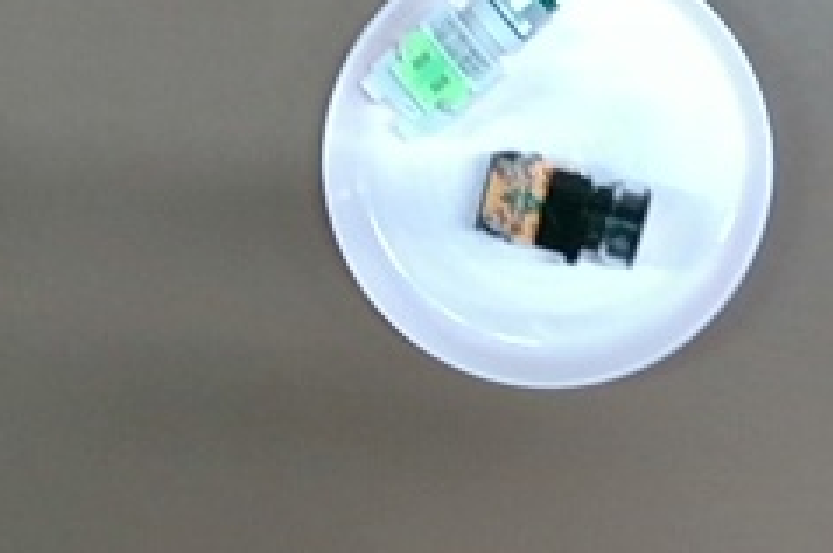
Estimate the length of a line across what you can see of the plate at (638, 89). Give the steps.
Real size ~ 18.5 cm
Edge pixels: (323, 162), (771, 162)
Size in the image = 771 - 323 = 448 px
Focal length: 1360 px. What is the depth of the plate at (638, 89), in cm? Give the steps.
Depth = focal length * real size / size in the image = 1360 * 18.5 / 448 = 56.2 cm
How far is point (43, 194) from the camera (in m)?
0.585
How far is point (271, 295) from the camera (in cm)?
58.7
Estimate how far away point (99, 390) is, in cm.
59.7
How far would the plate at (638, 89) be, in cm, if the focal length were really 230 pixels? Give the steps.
Depth = focal length * real size / size in the image = 230 * 18.5 / 448 = 9.5 cm
